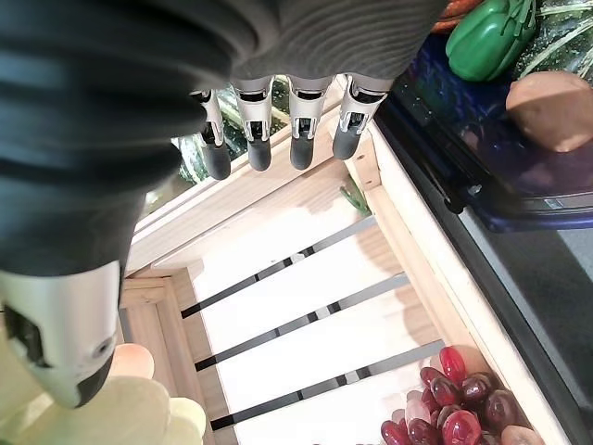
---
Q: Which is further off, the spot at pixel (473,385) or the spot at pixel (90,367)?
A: the spot at pixel (473,385)
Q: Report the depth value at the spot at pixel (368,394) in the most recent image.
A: roughly 316mm
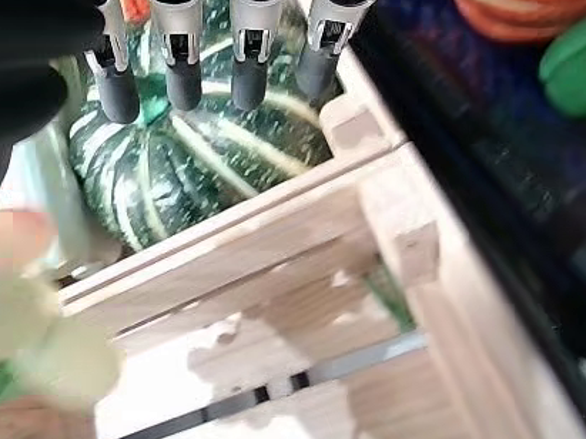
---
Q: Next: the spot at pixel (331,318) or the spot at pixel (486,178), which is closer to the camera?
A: the spot at pixel (486,178)
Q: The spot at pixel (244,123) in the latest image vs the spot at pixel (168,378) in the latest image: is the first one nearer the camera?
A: yep
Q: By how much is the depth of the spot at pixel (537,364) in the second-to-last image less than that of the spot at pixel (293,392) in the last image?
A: 143mm
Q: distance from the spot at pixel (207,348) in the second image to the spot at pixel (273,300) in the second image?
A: roughly 63mm
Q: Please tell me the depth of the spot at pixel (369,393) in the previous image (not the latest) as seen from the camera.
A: roughly 316mm
